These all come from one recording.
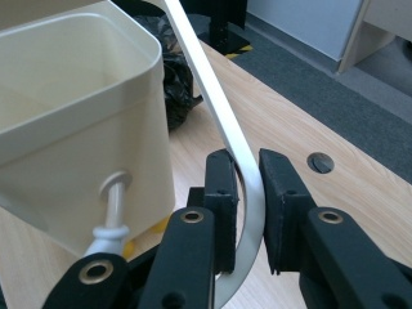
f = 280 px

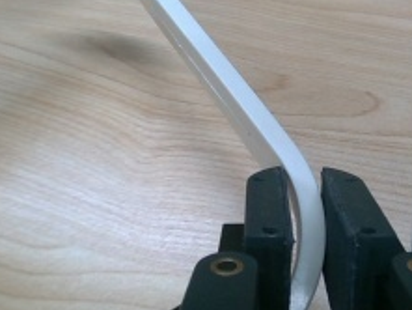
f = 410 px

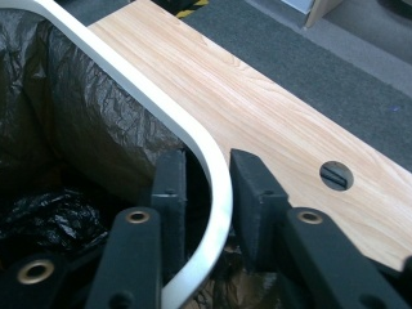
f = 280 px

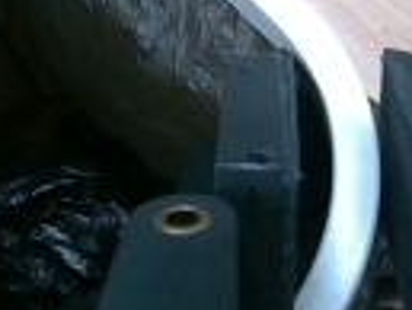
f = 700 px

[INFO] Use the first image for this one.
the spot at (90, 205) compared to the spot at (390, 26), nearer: spot at (90, 205)
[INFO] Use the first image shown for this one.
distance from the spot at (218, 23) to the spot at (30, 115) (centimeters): 167
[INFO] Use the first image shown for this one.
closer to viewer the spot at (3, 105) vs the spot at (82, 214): spot at (82, 214)
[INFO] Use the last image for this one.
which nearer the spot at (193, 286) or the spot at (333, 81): spot at (193, 286)
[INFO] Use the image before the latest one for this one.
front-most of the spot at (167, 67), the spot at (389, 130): spot at (167, 67)
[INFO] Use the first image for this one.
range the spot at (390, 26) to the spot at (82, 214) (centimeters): 160
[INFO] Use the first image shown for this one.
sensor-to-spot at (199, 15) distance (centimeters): 211
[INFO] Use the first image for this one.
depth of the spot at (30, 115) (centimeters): 33
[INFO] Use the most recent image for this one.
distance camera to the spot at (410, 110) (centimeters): 9
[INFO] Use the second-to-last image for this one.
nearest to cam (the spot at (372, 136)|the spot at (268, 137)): spot at (268, 137)
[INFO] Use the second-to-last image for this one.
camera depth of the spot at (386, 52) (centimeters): 149
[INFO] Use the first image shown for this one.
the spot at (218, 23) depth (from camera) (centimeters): 177
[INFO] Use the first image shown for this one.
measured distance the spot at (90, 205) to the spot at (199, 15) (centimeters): 215
